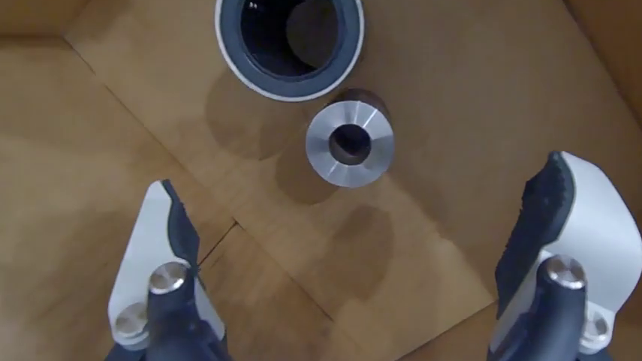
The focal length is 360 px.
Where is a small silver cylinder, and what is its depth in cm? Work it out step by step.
Pixel: (348, 141)
Edge pixels: (316, 172), (387, 112)
Size in the image = sqrt((387 - 316)**2 + (172 - 112)**2) = 93 px
Real size ~ 3.9 cm
Depth = focal length * real size / size in the image = 360 * 3.9 / 93 = 15.1 cm
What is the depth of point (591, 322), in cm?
7.9
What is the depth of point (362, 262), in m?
0.221
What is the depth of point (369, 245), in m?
0.218
